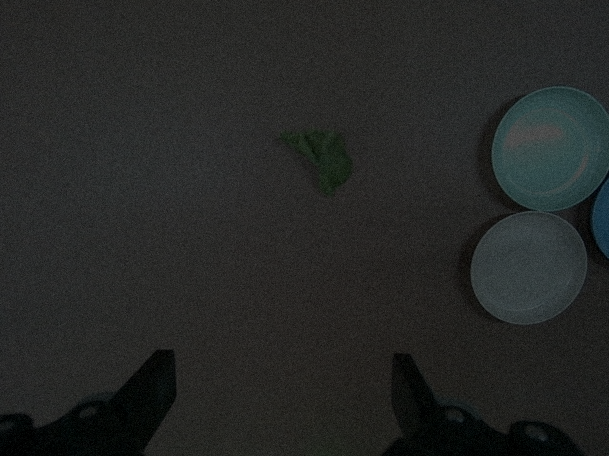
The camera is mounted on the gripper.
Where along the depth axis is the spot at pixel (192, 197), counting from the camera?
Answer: 62.7 cm.
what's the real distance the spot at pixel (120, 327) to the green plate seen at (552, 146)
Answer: 81.0 cm.
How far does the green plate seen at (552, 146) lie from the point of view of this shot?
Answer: 60.8 cm.
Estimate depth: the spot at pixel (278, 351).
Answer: 66.7 cm.
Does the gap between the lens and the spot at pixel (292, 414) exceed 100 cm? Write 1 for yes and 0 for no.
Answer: 0
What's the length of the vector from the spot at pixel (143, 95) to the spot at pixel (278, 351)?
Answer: 49.6 cm.
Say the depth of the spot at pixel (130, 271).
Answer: 64.6 cm.
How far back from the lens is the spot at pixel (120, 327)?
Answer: 66.1 cm.
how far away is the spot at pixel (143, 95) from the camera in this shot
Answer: 60.2 cm.
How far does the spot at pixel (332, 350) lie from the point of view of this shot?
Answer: 66.7 cm.
